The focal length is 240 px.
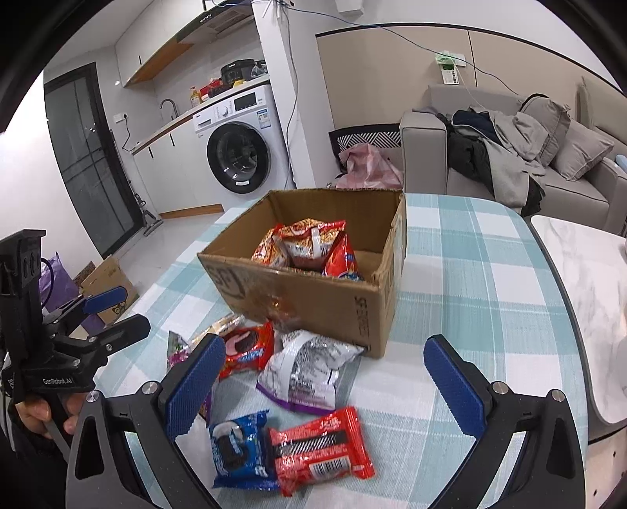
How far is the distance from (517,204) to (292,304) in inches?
43.74

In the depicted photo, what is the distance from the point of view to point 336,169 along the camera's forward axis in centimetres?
187.2

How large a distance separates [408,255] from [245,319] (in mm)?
272

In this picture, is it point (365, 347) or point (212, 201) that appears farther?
point (212, 201)

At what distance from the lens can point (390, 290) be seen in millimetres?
222

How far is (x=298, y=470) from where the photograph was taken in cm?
14.9

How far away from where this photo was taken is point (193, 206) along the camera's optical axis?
83.15 inches

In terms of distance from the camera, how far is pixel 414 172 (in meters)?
1.05

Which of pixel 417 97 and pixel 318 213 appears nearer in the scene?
pixel 318 213

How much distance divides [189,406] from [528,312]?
373mm

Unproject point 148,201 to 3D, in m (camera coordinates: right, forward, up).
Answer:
(-2.148, 2.271, 0.848)

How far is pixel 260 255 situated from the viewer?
30.1 cm

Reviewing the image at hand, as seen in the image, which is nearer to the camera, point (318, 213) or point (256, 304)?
point (256, 304)

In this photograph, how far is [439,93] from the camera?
1273 millimetres

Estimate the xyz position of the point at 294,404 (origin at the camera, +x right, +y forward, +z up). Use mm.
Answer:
(-30, 212, -134)

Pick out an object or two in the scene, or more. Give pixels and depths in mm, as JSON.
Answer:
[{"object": "blue cookie pack", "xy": [239, 450], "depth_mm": 163}, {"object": "red wafer pack", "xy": [321, 446], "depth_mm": 166}, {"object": "open cardboard box", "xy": [314, 298], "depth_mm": 214}, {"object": "round table", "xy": [490, 298], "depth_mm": 275}, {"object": "red cookie pack", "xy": [247, 349], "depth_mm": 254}, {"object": "silver bag", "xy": [310, 368], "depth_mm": 223}]

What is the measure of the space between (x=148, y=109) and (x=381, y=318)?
3392mm

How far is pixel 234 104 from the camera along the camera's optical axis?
1238mm
